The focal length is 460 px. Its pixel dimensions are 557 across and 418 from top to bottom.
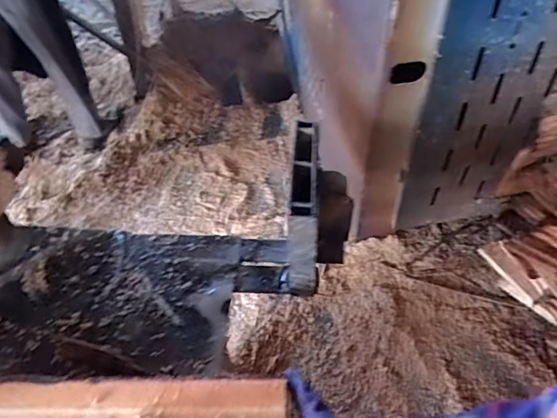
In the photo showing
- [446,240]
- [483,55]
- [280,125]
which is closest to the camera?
[483,55]

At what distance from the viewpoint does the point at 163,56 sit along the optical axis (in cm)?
229.7

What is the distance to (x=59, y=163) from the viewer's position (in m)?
2.155

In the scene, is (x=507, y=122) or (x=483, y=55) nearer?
(x=483, y=55)

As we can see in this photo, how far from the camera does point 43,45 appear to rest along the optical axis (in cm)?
189.0

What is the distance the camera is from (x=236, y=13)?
2.425 m

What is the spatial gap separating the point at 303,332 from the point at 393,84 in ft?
2.655

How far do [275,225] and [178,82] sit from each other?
3.230 feet

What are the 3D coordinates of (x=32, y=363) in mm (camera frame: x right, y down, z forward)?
(-332, 209, 644)

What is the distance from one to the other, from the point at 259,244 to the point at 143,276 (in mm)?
190

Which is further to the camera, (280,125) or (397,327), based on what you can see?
(280,125)

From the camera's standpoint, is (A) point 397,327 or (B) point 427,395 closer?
(B) point 427,395

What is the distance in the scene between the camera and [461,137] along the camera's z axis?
134.5 cm

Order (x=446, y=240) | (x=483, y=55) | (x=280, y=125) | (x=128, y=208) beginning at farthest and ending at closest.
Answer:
(x=280, y=125), (x=128, y=208), (x=446, y=240), (x=483, y=55)

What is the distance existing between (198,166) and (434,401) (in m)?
1.357

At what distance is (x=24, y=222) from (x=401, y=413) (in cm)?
157.6

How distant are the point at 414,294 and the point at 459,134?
562mm

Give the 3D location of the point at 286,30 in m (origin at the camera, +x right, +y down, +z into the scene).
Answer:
(0.042, -0.920, 2.389)

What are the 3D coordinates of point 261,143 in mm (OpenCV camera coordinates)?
(-79, -305, 2164)

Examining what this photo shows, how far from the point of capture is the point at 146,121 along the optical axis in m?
2.201

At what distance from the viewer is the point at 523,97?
4.085ft

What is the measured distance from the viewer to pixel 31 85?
102.26 inches

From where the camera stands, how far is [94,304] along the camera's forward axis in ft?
2.338
